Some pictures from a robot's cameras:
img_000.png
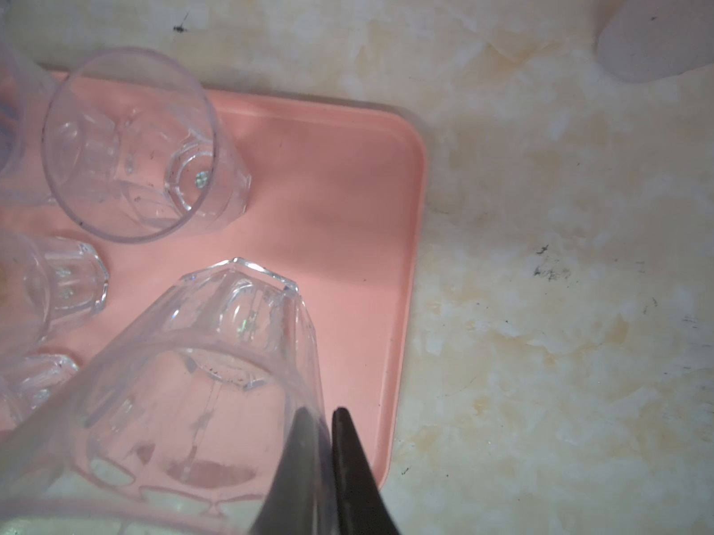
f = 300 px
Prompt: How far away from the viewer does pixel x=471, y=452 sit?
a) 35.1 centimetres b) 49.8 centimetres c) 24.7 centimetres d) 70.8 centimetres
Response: c

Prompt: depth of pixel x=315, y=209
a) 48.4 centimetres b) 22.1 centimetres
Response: b

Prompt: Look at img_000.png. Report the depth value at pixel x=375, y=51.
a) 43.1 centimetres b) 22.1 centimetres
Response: b

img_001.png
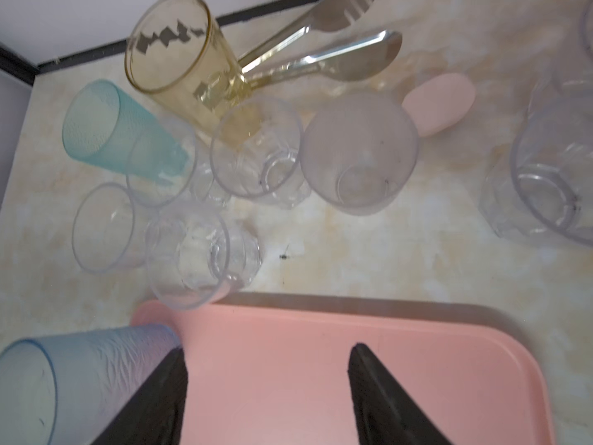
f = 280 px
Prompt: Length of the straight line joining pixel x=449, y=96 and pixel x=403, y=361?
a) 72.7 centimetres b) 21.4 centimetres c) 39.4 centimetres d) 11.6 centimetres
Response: b

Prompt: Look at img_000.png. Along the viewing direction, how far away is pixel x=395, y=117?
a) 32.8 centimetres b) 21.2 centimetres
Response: b

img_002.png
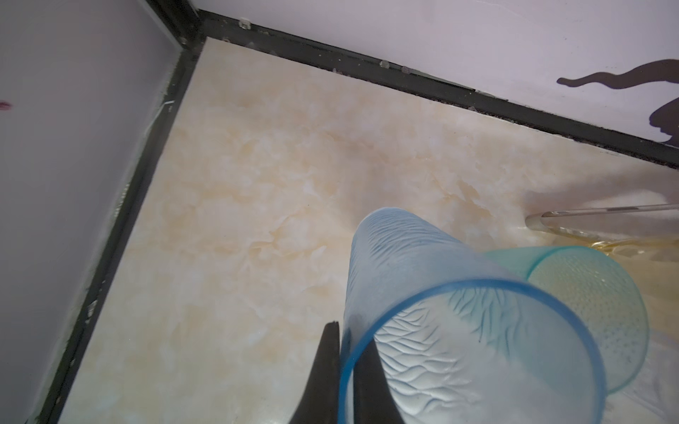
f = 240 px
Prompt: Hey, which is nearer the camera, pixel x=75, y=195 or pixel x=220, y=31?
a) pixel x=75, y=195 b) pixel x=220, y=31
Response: a

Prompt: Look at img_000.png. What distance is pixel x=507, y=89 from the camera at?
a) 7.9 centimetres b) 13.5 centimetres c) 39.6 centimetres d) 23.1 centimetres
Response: d

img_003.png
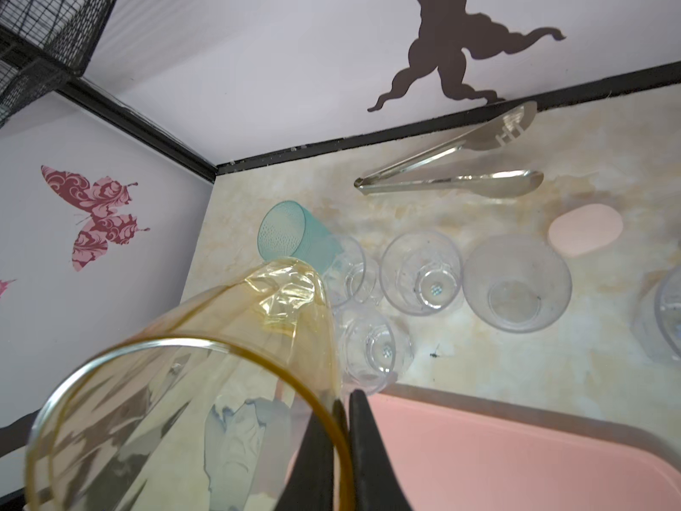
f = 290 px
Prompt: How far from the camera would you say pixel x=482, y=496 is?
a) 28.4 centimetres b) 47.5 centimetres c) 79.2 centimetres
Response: a

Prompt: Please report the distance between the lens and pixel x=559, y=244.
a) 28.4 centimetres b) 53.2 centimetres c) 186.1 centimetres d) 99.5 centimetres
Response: a

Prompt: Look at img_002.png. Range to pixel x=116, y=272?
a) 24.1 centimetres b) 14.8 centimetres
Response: a

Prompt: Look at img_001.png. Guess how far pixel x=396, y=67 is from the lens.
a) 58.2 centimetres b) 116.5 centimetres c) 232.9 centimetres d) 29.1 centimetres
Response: d

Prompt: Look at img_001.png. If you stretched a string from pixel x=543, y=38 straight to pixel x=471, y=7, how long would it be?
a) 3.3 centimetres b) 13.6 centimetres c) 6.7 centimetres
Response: c

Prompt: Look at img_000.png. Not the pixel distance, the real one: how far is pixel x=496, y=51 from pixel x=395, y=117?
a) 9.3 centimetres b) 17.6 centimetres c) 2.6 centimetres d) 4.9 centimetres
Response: a

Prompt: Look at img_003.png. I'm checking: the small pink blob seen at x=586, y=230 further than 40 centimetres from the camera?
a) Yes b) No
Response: b

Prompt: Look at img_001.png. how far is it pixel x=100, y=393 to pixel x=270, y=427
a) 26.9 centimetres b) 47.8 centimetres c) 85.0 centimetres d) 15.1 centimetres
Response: d

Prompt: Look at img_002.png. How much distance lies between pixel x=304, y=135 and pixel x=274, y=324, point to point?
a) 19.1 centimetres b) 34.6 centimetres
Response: a

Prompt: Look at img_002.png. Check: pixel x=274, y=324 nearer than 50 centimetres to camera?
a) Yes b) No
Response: a

